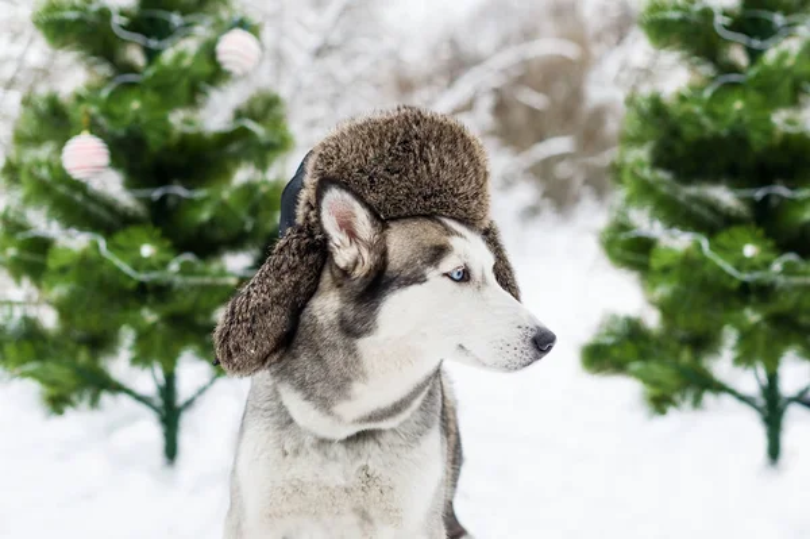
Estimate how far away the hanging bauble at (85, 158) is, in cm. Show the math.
Endpoints: (64, 169), (105, 143)
Actual span ≈ 24.4 cm
Apparent span = √((105 − 64)² + (169 − 143)²) = 49 px
Focal length ≈ 710 px
Depth = focal length × actual span ÷ apparent span = 710 × 24.4 ÷ 49 = 353.6 cm
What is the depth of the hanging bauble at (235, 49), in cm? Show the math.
Endpoints: (238, 27), (238, 76)
Actual span ≈ 25.8 cm
Apparent span = 76 − 27 = 49 px
Depth = focal length × actual span ÷ apparent span = 710 × 25.8 ÷ 49 = 373.8 cm
